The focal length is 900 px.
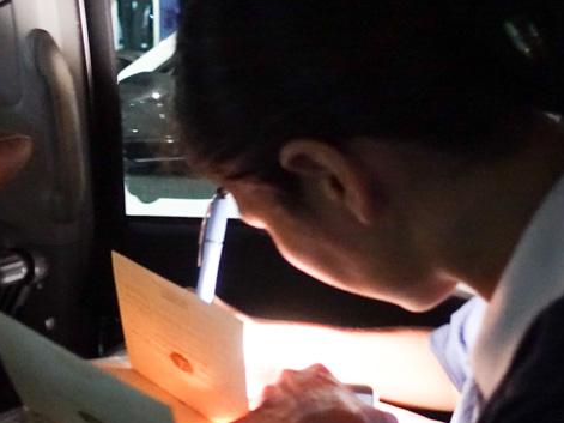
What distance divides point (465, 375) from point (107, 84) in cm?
78

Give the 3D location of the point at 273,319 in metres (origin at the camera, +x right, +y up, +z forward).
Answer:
(-0.01, -0.17, 1.42)

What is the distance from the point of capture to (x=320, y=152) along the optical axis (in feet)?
2.14

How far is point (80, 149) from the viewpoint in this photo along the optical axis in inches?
55.5

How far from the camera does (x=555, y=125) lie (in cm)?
73

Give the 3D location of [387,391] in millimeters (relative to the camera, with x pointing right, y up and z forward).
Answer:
(130, -223, 1131)

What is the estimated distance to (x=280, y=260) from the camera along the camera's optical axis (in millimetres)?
1406

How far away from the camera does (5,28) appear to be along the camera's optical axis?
1.36 meters

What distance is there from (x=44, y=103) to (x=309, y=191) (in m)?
0.77

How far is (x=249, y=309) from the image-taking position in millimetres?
1437

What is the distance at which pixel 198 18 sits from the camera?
664 mm

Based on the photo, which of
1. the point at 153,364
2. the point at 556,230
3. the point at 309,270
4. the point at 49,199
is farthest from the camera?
the point at 49,199

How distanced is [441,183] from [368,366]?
48 cm

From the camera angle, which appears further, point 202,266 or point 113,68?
point 113,68

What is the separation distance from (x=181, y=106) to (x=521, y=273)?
0.94 ft

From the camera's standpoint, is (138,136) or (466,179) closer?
(466,179)

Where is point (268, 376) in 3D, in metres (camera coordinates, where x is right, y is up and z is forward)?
(-0.01, -0.19, 1.02)

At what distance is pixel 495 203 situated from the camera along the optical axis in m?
0.70

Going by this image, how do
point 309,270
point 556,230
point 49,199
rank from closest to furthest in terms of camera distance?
point 556,230 → point 309,270 → point 49,199

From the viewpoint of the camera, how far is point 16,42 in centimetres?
136

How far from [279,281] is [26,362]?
610 millimetres

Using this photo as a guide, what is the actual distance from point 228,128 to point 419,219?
0.17 m
